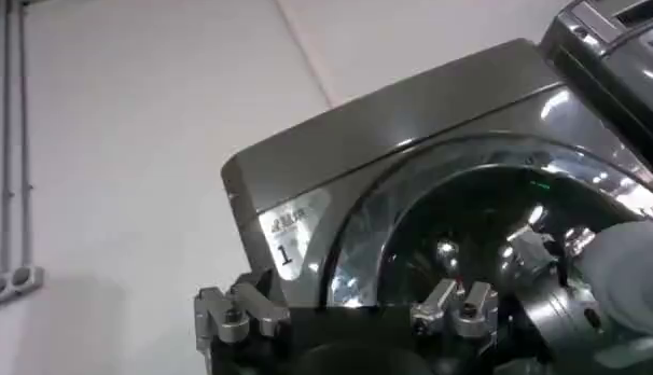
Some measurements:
* **pixel of the dryer door:** <466, 227>
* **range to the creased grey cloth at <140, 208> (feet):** not in view
* **depth to pixel <12, 130> (feet):** 5.4
